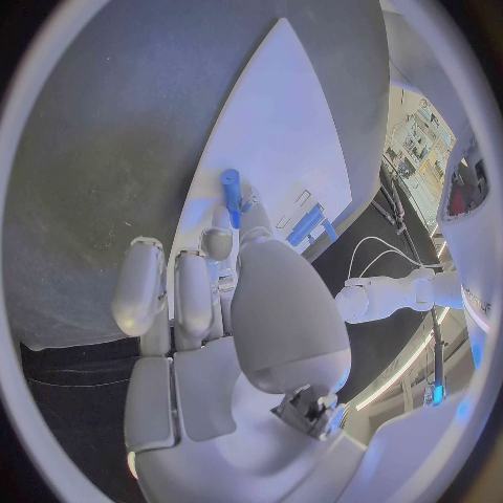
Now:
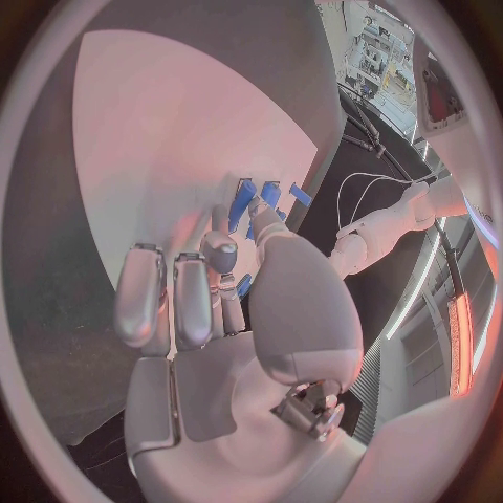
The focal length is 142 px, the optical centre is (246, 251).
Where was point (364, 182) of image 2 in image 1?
[379, 249]
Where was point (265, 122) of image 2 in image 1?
[333, 159]
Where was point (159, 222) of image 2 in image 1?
[252, 181]
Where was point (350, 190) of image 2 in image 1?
[366, 250]
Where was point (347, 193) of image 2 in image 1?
[362, 252]
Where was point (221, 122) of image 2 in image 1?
[314, 143]
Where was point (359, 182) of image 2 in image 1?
[376, 247]
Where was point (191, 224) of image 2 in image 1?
[265, 199]
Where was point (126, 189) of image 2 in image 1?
[253, 140]
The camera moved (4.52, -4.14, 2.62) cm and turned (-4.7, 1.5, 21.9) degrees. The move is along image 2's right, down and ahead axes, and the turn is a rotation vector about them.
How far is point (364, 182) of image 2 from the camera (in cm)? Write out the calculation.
In image 1: (379, 249)
Lens distortion: too large to triangulate
Depth ≈ 54.7 cm
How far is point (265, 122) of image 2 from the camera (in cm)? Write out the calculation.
In image 1: (333, 159)
Lens distortion: too large to triangulate
Depth ≈ 11.8 cm
